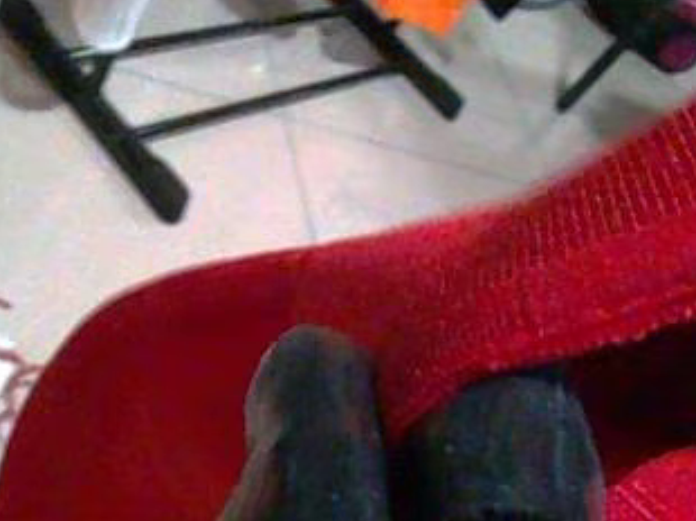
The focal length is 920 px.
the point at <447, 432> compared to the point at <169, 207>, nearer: the point at <447, 432>
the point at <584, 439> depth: 7.1 cm
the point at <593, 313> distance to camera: 7.1 cm
